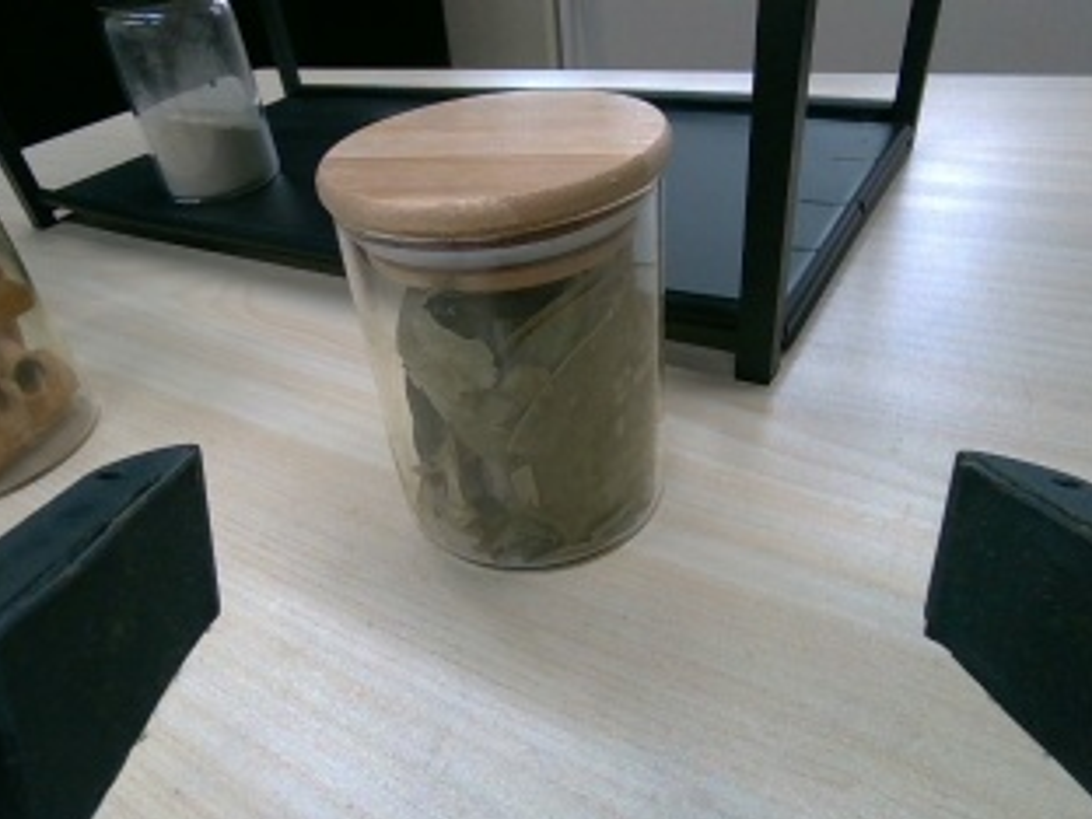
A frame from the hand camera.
[request] the bay-leaf jar how wide
[mm] Say it as you would aloud.
[reply] Sixty-one millimetres.
[request] How much length does the bay-leaf jar have? [mm] Say it as you would aloud.
[reply] One hundred four millimetres.
[request] Find the distance between the bay-leaf jar and the camera. [mm] Say it as you would aloud.
[reply] One hundred thirty-nine millimetres.
